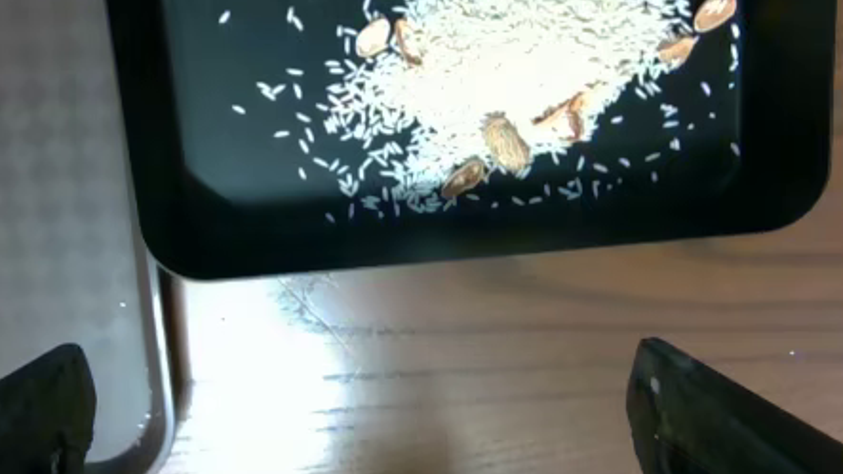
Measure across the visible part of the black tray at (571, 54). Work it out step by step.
True span ~ 27.7 cm
Endpoints: (117, 54), (832, 54)
Span in pixels = 832 - 117 = 715 px
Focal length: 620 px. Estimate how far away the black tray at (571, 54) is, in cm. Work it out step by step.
Depth = focal length * true span / span in pixels = 620 * 27.7 / 715 = 24.0 cm
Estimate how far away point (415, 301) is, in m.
0.293
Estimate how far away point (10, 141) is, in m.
0.277
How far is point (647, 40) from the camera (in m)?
0.265
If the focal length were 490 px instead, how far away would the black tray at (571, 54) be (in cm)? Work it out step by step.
Depth = focal length * true span / span in pixels = 490 * 27.7 / 715 = 19.0 cm
